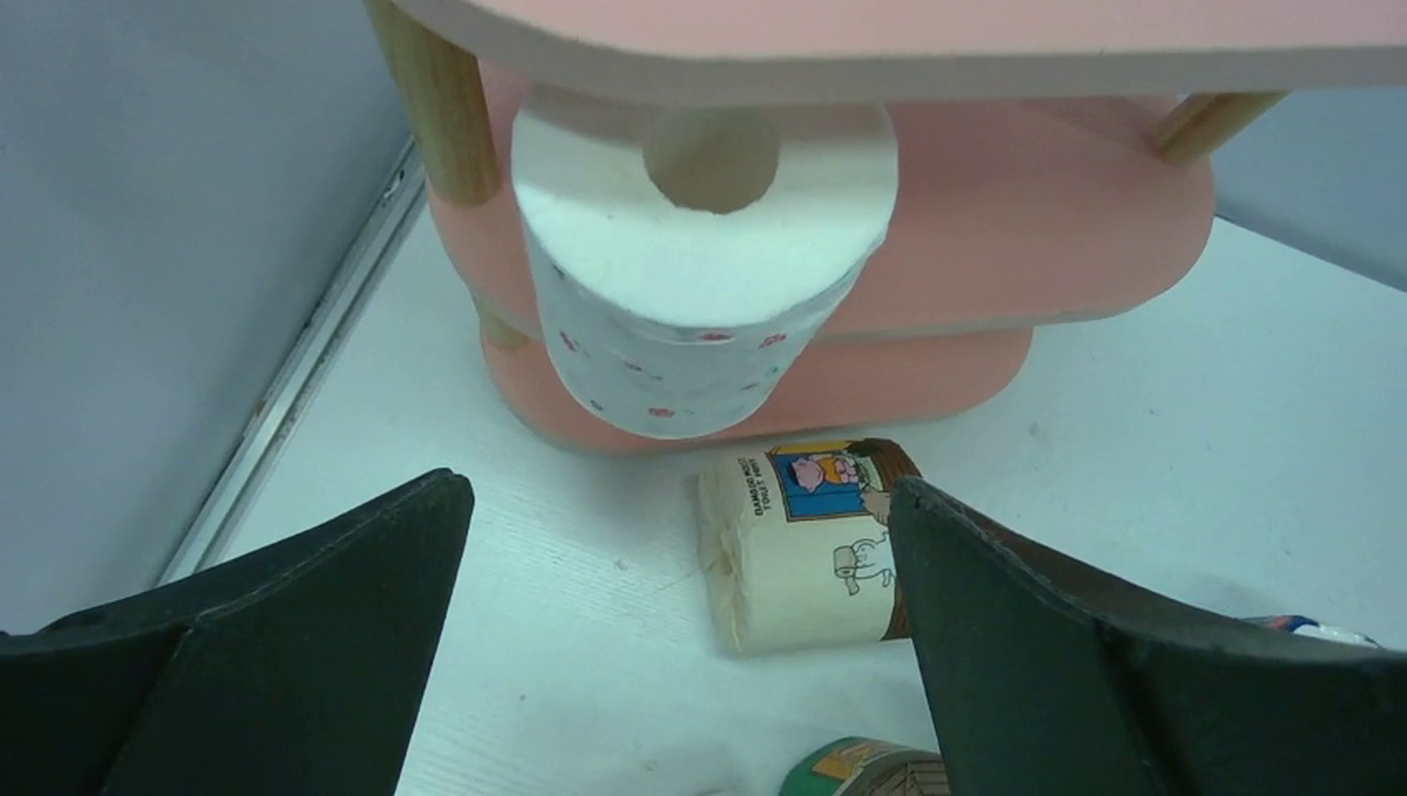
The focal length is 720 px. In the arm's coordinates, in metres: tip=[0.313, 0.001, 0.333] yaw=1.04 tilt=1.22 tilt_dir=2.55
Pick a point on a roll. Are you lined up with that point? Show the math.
Roll: at (793, 498)
Where the gripper would land if lowered vertically: (614, 598)
Offset right in the image ≈ 0.090 m
Offset up in the image ≈ 0.047 m
Image right, in the arm's axes = (cos(yaw), sin(yaw)) = (cos(1.04), sin(1.04)) = (0.506, 0.862)
Image up, in the arm's axes = (-sin(yaw), cos(yaw)) = (-0.862, 0.506)
Move = offset right × image right + offset up × image up = 0.090 × (0.506, 0.862) + 0.047 × (-0.862, 0.506) = (0.005, 0.101) m
New position = tip + move = (0.313, 0.001) + (0.005, 0.101) = (0.318, 0.102) m
Length of the move = √(0.005² + 0.101²) = 0.101 m
Lined up (within 0.02 m)? 0.101 ≥ 0.02, so no
